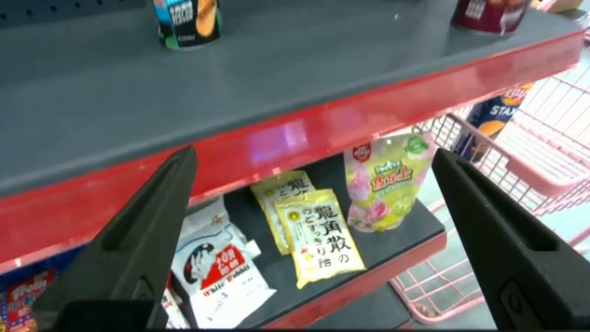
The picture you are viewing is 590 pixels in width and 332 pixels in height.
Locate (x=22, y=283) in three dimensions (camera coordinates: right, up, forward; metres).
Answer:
(-0.465, -0.200, 0.512)

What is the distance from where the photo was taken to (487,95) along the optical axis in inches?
11.76

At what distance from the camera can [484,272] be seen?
9.6cm

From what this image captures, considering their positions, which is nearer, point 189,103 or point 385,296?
point 189,103

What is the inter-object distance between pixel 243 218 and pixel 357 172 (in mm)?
264

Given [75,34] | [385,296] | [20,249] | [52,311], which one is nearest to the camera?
[52,311]

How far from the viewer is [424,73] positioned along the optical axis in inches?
10.24

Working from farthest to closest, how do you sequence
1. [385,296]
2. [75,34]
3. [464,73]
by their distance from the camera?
[385,296]
[75,34]
[464,73]

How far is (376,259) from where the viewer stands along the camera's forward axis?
58.7 centimetres

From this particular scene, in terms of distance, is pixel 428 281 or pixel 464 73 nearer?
pixel 464 73

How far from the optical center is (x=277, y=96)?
0.230m

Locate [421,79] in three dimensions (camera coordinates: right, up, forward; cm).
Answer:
(10.7, 7.3, 25.9)

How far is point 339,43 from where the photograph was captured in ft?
0.983

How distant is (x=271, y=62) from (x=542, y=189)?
456mm

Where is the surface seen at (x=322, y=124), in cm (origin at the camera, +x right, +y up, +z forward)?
(2.1, 3.1, 23.2)

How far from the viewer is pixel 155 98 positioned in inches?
9.34

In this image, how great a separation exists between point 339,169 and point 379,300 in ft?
1.515

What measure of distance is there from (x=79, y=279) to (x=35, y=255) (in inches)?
6.19

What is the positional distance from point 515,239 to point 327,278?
0.504 metres

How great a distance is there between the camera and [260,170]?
222mm

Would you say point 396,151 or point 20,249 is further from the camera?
point 396,151

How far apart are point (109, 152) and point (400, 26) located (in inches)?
11.92

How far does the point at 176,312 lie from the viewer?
0.485m
